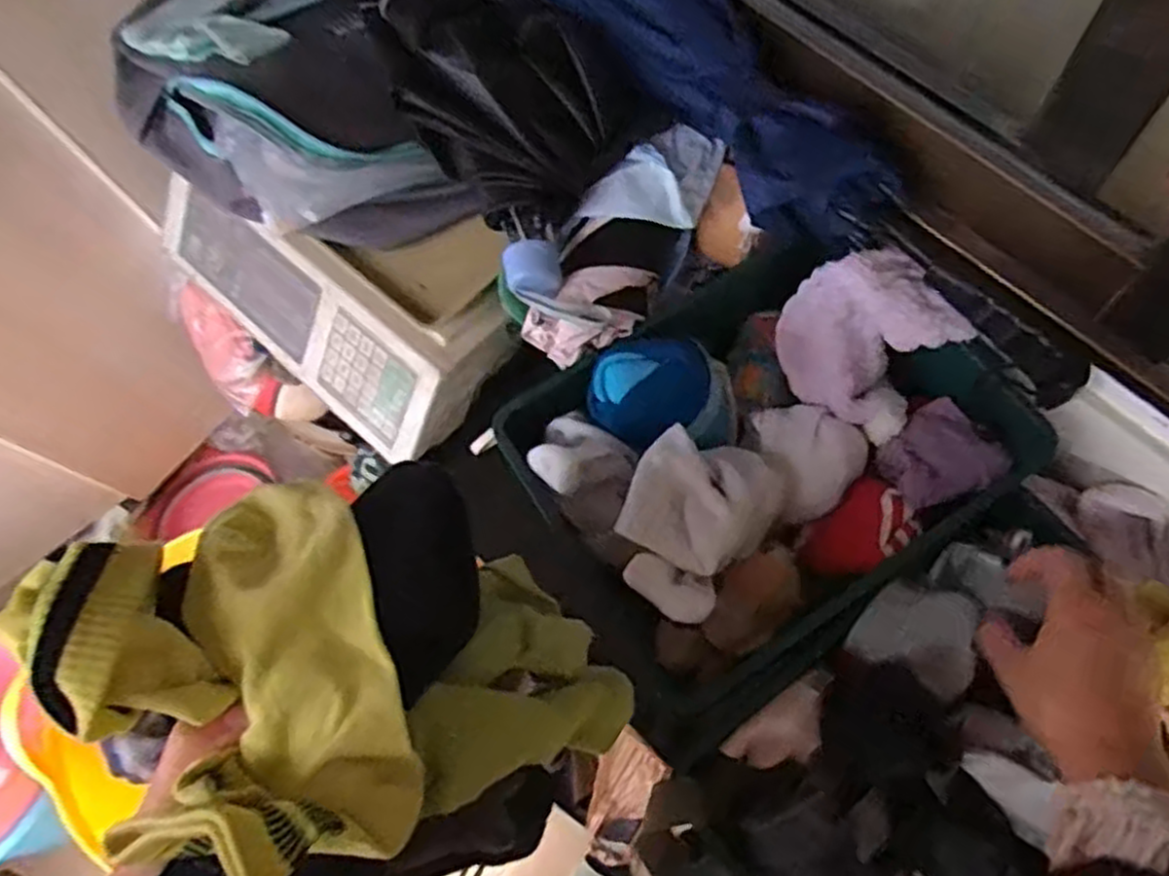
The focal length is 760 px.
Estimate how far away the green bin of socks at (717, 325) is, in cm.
51.8
